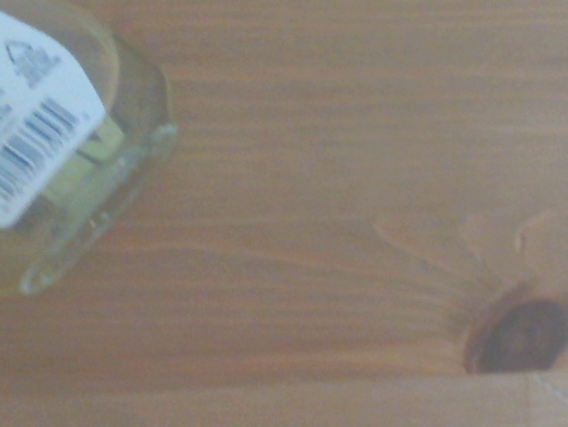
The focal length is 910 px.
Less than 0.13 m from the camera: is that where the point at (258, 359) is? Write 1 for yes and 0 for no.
0

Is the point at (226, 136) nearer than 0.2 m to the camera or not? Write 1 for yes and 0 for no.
0

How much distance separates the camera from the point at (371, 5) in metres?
0.262 m

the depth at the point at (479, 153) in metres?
0.259 m

